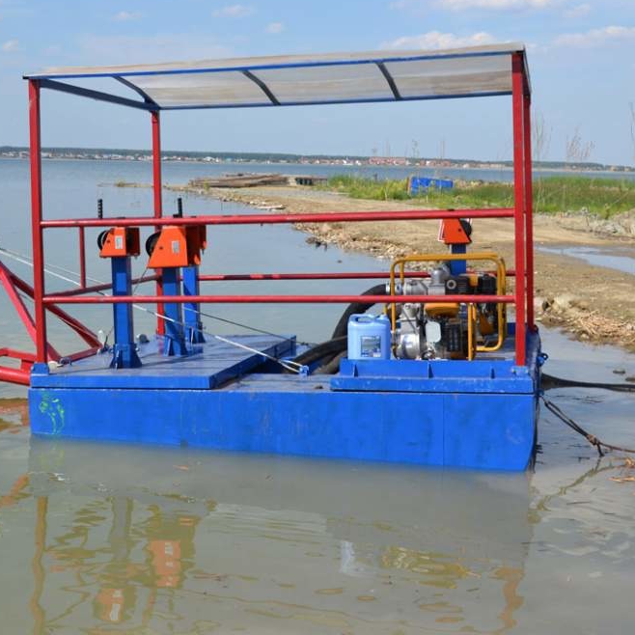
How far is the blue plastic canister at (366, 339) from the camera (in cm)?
637.5
